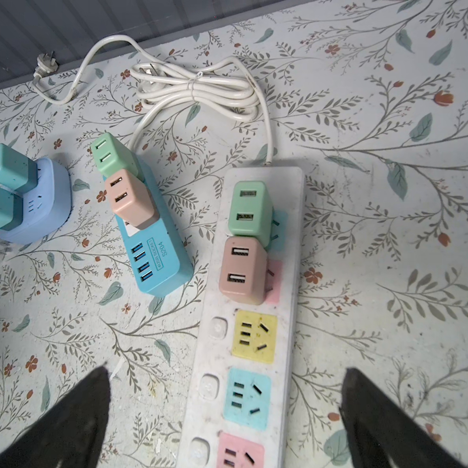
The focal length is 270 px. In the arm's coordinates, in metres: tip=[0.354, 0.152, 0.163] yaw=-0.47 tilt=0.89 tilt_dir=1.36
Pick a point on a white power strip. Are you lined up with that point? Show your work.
White power strip: at (228, 446)
Spot straight below the gripper: (272, 362)
Gap right in the picture ≈ -0.036 m
Gap up in the picture ≈ -0.053 m
Picture right, in the arm's axes = (cos(yaw), sin(yaw)) = (cos(-0.47), sin(-0.47)) = (0.892, -0.453)
Picture up, in the arm's axes = (-sin(yaw), cos(yaw)) = (0.453, 0.892)
Move = gap right × picture right + gap up × picture up = -0.036 × (0.892, -0.453) + (-0.053) × (0.453, 0.892) = (-0.056, -0.031) m
Goal = tip + move = (0.354, 0.152) + (-0.056, -0.031) = (0.298, 0.121) m
Distance to move = √((-0.056)² + (-0.031)²) = 0.064 m
Lined up (within 0.02 m)? 0.064 ≥ 0.02, so no
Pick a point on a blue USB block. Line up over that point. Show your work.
Blue USB block: at (12, 170)
Spot straight below the gripper: (272, 362)
Gap right in the picture ≈ -0.293 m
Gap up in the picture ≈ 0.198 m
Picture right, in the arm's axes = (cos(yaw), sin(yaw)) = (cos(-0.47), sin(-0.47)) = (0.892, -0.453)
Picture up, in the arm's axes = (-sin(yaw), cos(yaw)) = (0.453, 0.892)
Move = gap right × picture right + gap up × picture up = -0.293 × (0.892, -0.453) + 0.198 × (0.453, 0.892) = (-0.172, 0.309) m
Goal = tip + move = (0.354, 0.152) + (-0.172, 0.309) = (0.182, 0.461) m
Distance to move = √((-0.172)² + 0.309²) = 0.354 m
Lined up before the move (within 0.02 m)? 0.354 ≥ 0.02, so no
